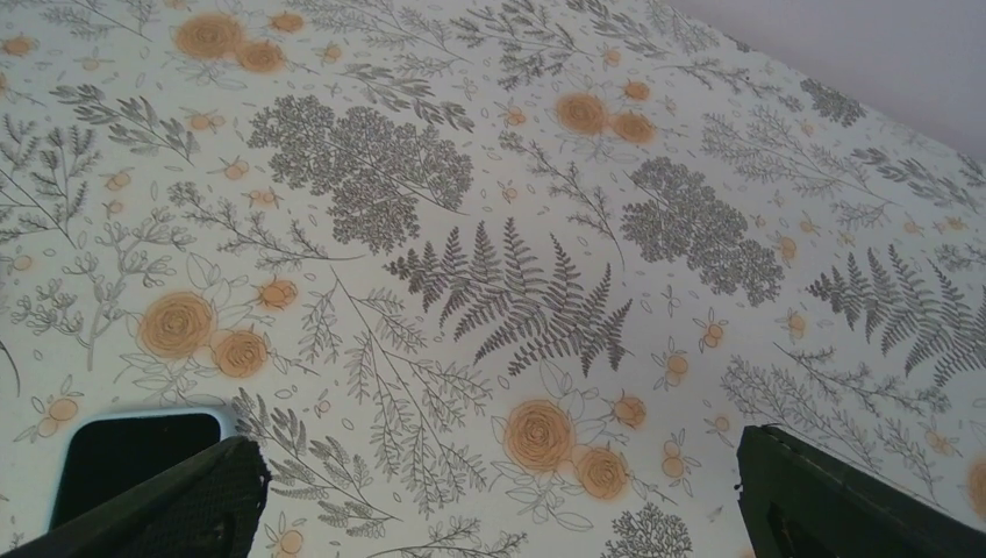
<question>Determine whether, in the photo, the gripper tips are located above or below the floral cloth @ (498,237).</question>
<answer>below</answer>
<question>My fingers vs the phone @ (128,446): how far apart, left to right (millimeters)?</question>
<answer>left by 186 millimeters</answer>
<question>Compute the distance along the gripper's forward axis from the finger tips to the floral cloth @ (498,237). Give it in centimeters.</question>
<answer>roughly 23.7 centimeters</answer>
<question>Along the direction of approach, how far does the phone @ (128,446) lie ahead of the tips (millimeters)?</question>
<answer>roughly 109 millimeters</answer>
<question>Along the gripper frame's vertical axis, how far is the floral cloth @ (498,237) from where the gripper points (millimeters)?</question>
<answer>down by 42 millimeters</answer>
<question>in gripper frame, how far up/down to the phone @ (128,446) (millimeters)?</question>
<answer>down by 106 millimeters</answer>
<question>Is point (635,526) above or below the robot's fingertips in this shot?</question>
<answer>below</answer>
